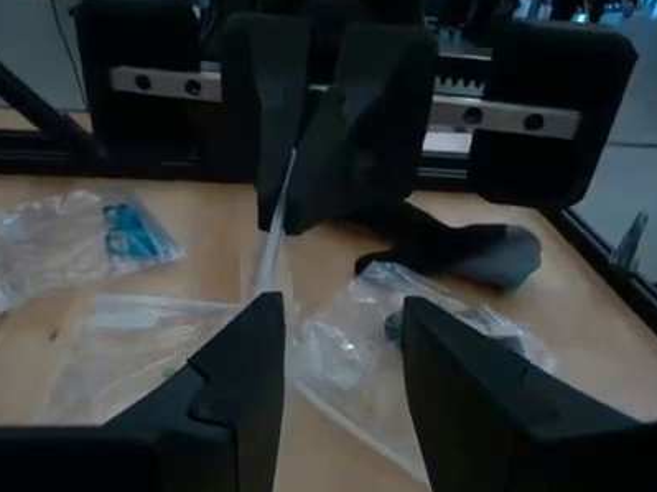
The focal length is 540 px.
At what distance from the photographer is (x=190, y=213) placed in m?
0.519

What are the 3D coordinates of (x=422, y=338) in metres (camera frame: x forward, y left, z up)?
(0.089, -0.015, -0.015)

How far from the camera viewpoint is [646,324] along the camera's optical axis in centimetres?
47.7

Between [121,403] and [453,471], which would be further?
[121,403]

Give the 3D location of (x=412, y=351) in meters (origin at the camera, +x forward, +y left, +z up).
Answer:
(0.095, -0.014, -0.018)

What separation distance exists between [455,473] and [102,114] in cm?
18.0

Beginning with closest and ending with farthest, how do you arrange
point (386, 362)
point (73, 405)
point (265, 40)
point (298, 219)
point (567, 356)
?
point (298, 219)
point (265, 40)
point (73, 405)
point (386, 362)
point (567, 356)

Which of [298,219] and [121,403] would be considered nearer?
[298,219]

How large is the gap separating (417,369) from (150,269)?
37.9 centimetres

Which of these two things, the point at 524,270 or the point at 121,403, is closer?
the point at 121,403

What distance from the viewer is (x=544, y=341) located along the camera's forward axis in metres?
0.437

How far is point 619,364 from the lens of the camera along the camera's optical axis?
430 mm

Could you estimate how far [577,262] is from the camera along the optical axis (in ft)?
1.790

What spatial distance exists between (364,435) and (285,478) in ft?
0.189

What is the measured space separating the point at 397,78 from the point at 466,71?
0.137 feet

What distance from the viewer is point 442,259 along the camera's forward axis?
1.585 ft

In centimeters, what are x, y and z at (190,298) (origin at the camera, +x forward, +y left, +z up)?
(41.4, 10.9, -4.1)

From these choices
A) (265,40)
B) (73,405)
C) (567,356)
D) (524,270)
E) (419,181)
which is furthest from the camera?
(419,181)

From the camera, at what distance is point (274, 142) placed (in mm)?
142

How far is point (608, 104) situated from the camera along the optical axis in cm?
17.8

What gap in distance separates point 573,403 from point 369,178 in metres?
0.115

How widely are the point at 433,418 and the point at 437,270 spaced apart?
0.403m

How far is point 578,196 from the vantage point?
196 millimetres
